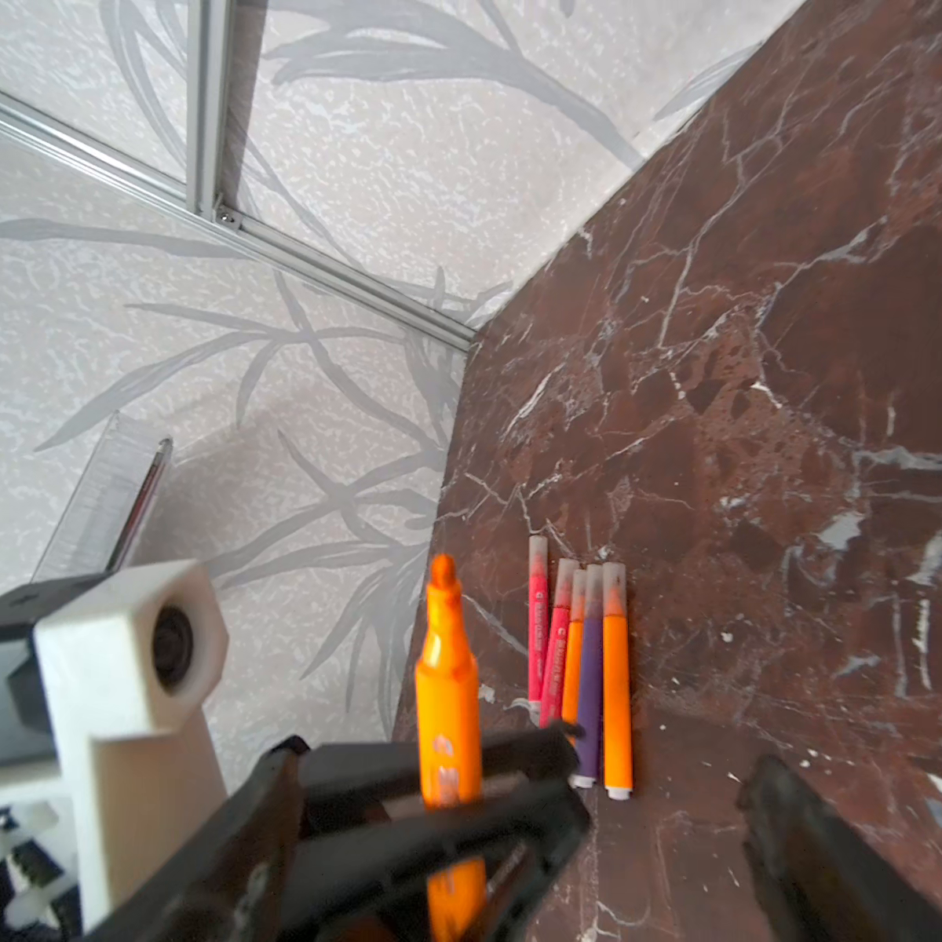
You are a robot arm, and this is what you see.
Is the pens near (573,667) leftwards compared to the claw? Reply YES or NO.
NO.
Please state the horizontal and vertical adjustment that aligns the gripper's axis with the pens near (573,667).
Shift 4.3cm right and 18.9cm down.
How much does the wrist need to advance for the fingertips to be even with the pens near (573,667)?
I'd say 21.0cm.
